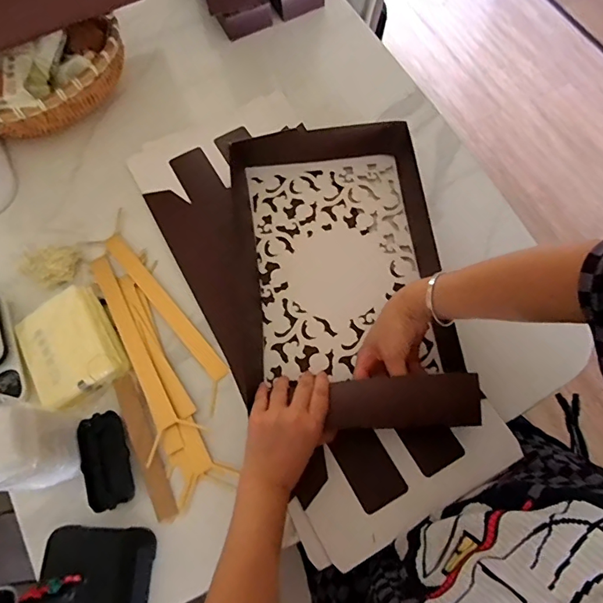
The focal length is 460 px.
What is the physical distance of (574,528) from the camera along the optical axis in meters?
0.31

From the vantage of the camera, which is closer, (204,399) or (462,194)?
(204,399)

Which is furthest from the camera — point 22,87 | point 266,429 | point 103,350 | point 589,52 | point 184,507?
point 589,52

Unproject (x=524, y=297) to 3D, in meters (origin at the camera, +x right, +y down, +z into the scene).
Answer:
(0.208, -0.004, 0.425)

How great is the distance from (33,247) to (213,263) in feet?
0.92

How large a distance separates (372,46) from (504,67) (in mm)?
1151

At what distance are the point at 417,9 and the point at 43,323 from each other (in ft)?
6.20

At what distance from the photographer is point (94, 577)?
0.50 meters

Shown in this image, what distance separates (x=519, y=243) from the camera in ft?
2.06

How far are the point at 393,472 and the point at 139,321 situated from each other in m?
0.38

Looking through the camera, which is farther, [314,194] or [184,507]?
[314,194]

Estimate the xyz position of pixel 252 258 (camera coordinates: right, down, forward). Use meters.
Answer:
(-0.069, -0.061, 0.648)

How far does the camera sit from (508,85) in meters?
1.66

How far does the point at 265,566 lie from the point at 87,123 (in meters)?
0.72

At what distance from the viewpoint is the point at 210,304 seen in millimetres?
629

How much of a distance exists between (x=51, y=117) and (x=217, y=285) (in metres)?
0.38

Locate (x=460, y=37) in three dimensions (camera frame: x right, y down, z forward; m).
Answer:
(0.622, -1.036, 1.789)

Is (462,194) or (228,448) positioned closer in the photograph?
(228,448)

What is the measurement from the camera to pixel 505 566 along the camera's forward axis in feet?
1.10

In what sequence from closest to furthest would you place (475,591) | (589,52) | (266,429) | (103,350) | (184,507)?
(475,591) < (266,429) < (184,507) < (103,350) < (589,52)

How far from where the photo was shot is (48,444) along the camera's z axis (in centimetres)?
48.8

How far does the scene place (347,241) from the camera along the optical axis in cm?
65.1

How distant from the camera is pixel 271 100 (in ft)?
2.46
